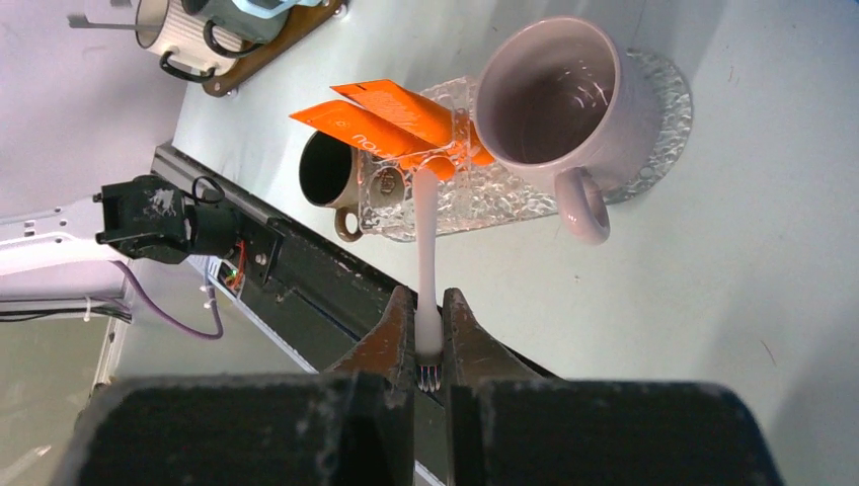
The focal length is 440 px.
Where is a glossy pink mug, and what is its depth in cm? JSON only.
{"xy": [564, 103], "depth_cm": 32.1}
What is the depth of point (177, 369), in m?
0.662
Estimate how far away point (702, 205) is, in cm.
27.5
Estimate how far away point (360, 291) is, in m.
0.445
